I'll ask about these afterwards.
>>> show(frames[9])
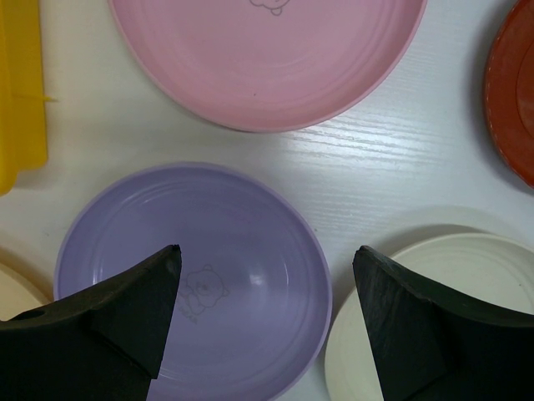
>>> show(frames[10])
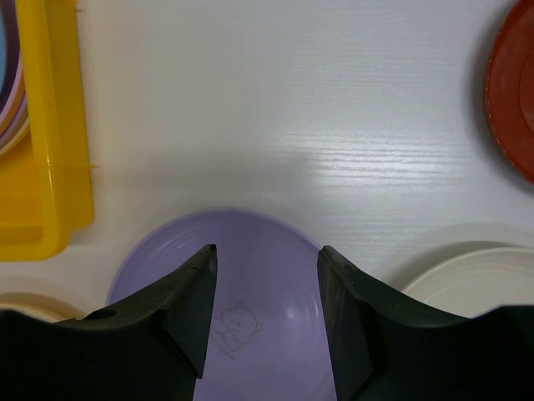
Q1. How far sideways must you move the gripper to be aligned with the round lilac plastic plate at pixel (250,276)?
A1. Left by 0.015 meters.

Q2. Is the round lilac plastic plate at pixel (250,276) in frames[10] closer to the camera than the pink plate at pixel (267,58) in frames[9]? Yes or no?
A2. No.

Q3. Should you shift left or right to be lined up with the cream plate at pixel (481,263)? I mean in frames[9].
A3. Right.

